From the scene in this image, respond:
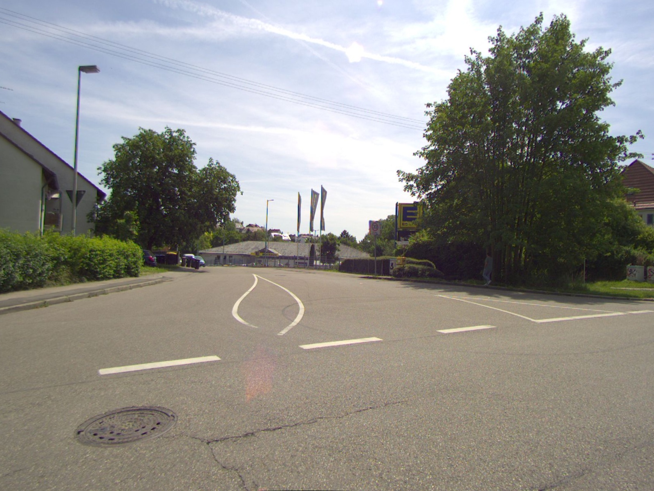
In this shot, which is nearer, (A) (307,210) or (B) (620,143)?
(B) (620,143)

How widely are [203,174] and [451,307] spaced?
27097 mm

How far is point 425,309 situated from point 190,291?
25.7ft

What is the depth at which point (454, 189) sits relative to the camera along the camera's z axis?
2418 cm

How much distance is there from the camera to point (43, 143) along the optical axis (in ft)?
102

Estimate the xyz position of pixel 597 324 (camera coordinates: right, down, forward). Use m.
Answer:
(5.98, 1.68, 9.21)

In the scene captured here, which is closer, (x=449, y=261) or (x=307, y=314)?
(x=307, y=314)

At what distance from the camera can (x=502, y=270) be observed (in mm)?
24532

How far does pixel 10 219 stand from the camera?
23.9 meters

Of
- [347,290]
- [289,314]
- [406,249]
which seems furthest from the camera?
[406,249]

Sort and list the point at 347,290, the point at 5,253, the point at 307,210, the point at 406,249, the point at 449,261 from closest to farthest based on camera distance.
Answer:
the point at 5,253 < the point at 347,290 < the point at 449,261 < the point at 406,249 < the point at 307,210

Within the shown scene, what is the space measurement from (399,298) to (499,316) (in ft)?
11.3

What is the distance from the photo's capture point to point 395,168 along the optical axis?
26.1m

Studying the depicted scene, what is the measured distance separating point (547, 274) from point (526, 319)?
1635 centimetres

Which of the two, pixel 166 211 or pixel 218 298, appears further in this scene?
pixel 166 211

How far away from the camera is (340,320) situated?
857 centimetres

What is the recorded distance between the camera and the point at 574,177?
66.5 ft

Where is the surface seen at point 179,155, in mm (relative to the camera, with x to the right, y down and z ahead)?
(-12482, -7325, 33486)

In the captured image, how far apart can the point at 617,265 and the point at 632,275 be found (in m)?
3.21

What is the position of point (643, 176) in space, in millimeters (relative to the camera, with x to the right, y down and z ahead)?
(34516, -7161, 45743)

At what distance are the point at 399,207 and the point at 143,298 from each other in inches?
1203

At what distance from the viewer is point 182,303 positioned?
34.7ft

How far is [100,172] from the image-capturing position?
3494cm
